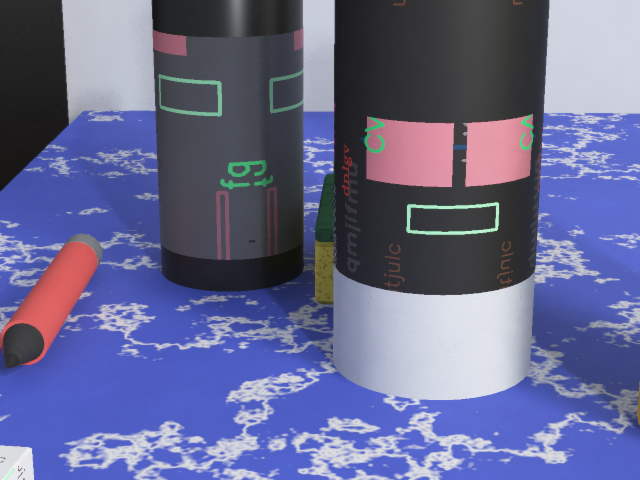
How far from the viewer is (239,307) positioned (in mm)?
552

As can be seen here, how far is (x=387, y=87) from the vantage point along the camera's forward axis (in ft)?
1.42

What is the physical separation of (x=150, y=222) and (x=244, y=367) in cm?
20.8

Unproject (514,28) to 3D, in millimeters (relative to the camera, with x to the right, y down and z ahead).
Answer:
(65, -71, 427)

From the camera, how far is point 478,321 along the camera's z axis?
17.81 inches

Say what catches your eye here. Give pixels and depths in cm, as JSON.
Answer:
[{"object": "marker", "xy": [50, 302], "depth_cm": 50.8}]

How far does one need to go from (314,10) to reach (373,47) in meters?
0.53

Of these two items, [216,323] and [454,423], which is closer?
[454,423]

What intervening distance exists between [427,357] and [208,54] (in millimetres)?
172

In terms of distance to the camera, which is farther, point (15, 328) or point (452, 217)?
point (15, 328)

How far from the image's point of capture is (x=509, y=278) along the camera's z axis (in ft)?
1.49

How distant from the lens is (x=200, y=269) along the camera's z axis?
1.874 feet

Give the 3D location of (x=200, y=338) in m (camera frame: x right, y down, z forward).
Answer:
(-0.048, 0.040, 0.517)

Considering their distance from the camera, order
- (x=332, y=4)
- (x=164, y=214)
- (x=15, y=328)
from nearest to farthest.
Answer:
(x=15, y=328) < (x=164, y=214) < (x=332, y=4)

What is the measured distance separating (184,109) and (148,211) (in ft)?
0.51

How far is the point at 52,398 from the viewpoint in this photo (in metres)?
0.46

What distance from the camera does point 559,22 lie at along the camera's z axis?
3.100 feet

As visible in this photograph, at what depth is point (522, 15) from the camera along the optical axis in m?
0.43
